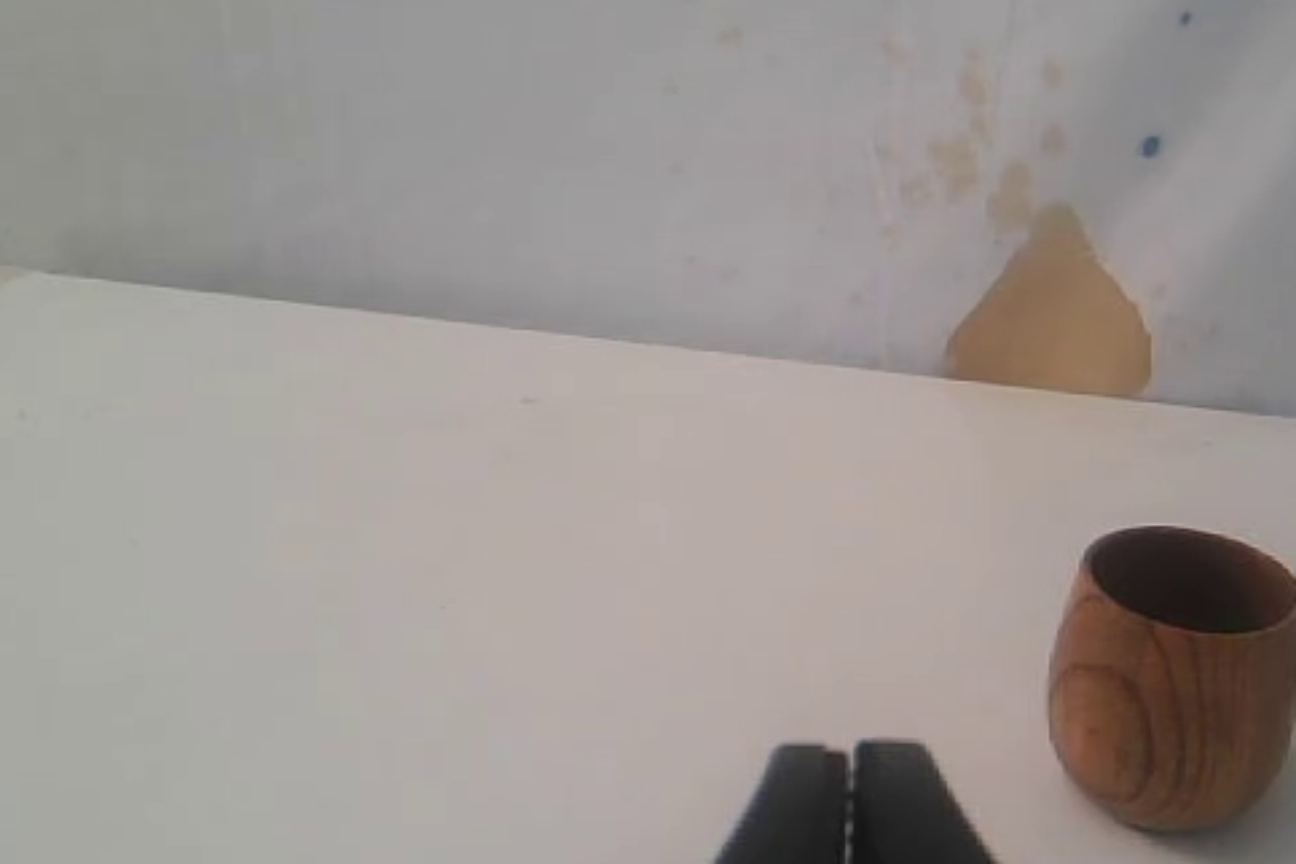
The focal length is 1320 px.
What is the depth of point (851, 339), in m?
0.773
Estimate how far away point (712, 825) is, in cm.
40.4
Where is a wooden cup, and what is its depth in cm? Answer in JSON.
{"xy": [1181, 631], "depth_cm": 37.1}
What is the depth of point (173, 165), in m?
0.799
